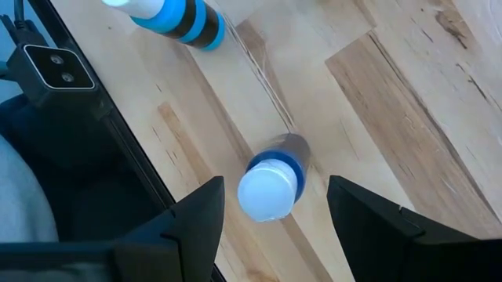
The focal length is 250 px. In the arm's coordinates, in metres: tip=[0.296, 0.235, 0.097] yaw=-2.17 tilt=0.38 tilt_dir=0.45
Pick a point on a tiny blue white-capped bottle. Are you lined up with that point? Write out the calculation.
Tiny blue white-capped bottle: pixel (273, 186)
Spot straight below the gripper: (282, 180)
Gap right in the picture: about -0.003 m
Gap up in the picture: about -0.002 m
Picture right, in the arm's axes = (cos(yaw), sin(yaw)) = (cos(-2.17), sin(-2.17)) = (-0.564, -0.826)
Picture up, in the arm's axes = (-sin(yaw), cos(yaw)) = (0.826, -0.564)
Move = gap right * picture right + gap up * picture up = -0.003 * (-0.564, -0.826) + (-0.002) * (0.826, -0.564) = (0.000, 0.004) m
Target = tip + move = (0.296, 0.235) + (0.000, 0.004) = (0.296, 0.239) m
Distance to move = sqrt(0.000^2 + 0.004^2) = 0.004 m
Lined up (within 0.02 m)? 0.004 < 0.02, so yes
